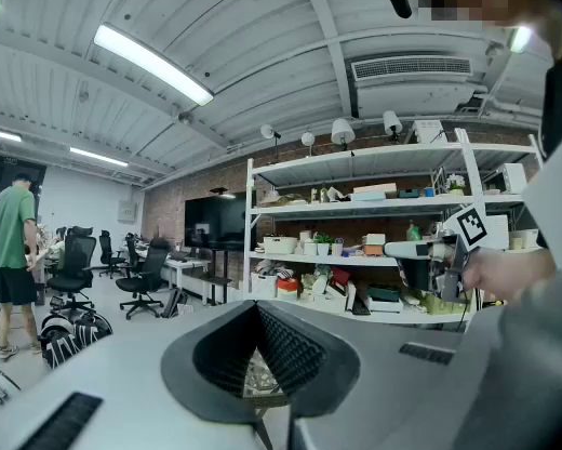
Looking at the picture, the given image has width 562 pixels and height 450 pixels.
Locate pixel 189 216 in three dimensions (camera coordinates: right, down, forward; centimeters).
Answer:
(-133.0, -11.5, 214.8)

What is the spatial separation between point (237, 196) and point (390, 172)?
5.836 feet

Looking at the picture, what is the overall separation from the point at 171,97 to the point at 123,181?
3.484 meters

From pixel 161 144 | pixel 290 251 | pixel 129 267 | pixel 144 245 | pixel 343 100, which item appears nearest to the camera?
pixel 290 251

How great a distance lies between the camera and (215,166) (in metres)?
2.812

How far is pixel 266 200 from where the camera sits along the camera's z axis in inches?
66.38

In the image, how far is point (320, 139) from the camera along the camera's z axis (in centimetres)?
207.3

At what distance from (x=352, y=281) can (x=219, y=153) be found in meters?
2.908

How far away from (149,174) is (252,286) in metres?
4.294

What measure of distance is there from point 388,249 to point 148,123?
10.471 ft

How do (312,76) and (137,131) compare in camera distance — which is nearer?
(312,76)

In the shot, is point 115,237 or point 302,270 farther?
point 115,237

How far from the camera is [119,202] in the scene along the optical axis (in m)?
3.332

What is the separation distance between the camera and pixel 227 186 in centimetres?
262.6

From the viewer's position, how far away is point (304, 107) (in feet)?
6.454

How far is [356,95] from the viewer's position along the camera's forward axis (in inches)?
62.45

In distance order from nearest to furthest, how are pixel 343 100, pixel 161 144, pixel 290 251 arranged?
pixel 290 251
pixel 343 100
pixel 161 144

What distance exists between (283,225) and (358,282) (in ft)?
3.674

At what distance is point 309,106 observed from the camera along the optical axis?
1939 millimetres

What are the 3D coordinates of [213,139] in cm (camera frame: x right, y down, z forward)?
(-108.5, -142.8, 233.6)

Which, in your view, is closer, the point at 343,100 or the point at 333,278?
the point at 333,278

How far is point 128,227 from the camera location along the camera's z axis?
142.66 inches

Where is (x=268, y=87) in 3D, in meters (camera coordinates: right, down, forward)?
(-0.102, -1.642, 1.583)
